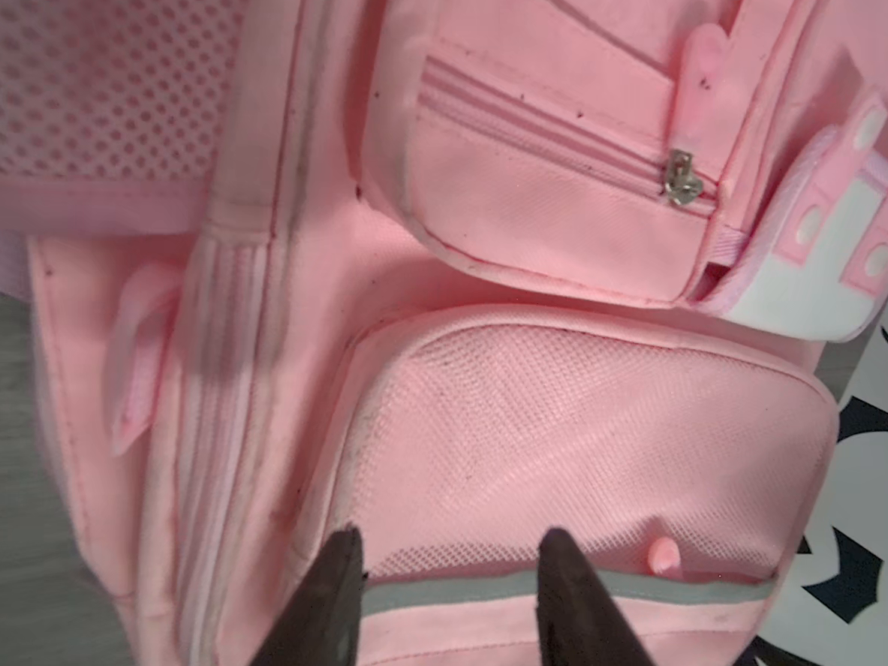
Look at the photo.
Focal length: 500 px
Check whether the camera can see a reflective strip. (Y/N)
Answer:
Y
